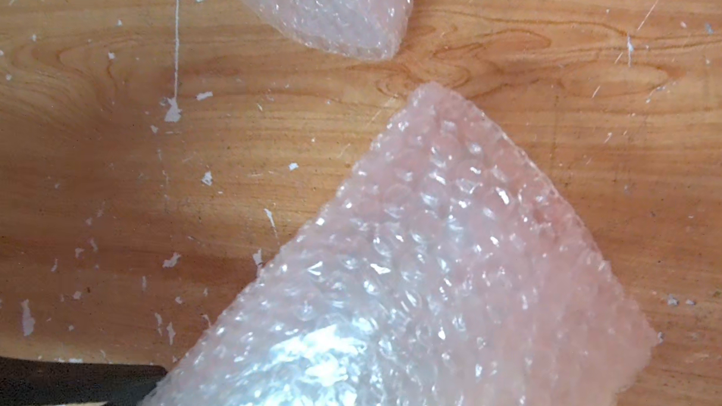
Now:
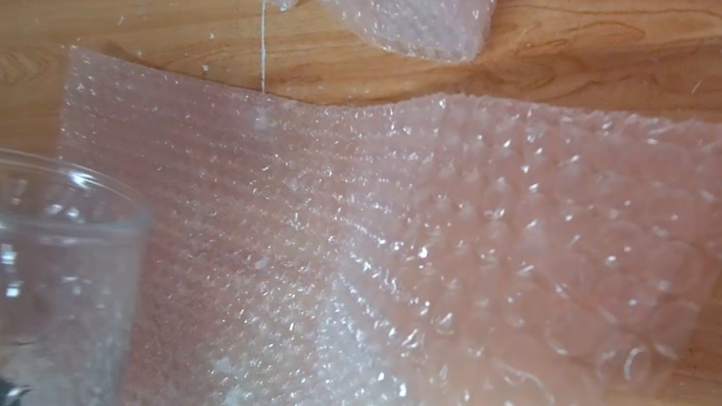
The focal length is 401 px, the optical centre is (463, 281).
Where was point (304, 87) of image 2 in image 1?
[220, 79]
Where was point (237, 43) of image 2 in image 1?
[147, 31]
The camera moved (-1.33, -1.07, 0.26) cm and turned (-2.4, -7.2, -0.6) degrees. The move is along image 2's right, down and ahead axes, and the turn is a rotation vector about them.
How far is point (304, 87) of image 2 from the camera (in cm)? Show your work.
Match in image 1: (220, 79)
Lens distortion: small, but non-square pixels can throw off triangulation
Depth by eye: about 21.8 cm
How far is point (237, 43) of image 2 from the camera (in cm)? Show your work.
Match in image 1: (147, 31)
Lens distortion: small, but non-square pixels can throw off triangulation
Depth by eye: about 23.8 cm
